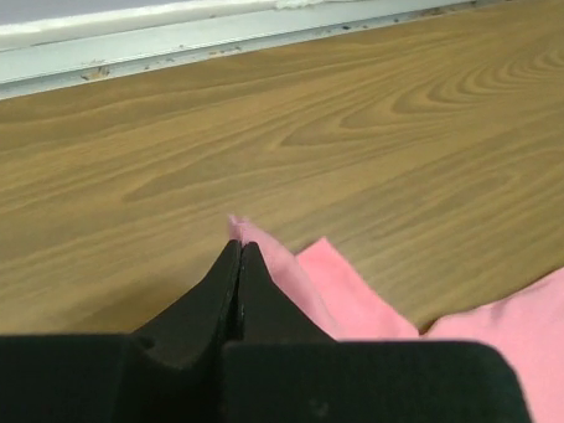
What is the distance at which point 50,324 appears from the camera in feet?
0.71

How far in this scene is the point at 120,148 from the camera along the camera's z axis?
25.6 centimetres

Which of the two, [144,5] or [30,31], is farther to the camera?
[144,5]

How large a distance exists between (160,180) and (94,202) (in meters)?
0.04

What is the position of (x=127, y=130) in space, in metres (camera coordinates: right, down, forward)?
(-0.085, -0.044, 0.260)

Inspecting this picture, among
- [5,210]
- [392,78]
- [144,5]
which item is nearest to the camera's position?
[5,210]

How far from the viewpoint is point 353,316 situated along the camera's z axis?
0.27m

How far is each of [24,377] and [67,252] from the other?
0.710ft

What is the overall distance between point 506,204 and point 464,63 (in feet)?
0.38

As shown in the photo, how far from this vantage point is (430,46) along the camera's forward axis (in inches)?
14.52

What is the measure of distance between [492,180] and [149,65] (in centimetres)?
24.5

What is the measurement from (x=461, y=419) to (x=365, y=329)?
0.808ft

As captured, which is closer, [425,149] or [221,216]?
[221,216]

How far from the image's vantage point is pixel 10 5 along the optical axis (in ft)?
0.82

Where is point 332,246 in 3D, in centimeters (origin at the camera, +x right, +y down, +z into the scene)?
(2.9, 2.0, 28.3)

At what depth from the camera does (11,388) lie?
0.03 m

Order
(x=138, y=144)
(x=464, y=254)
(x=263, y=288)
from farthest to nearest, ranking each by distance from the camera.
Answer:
(x=464, y=254)
(x=138, y=144)
(x=263, y=288)

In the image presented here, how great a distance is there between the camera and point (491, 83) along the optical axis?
38.0cm

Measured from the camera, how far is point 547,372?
309 mm

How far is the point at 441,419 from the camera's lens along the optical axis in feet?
0.10

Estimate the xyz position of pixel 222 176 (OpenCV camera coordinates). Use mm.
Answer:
(-34, -20, 272)

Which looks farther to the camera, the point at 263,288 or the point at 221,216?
the point at 221,216

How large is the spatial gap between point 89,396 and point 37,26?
0.954ft
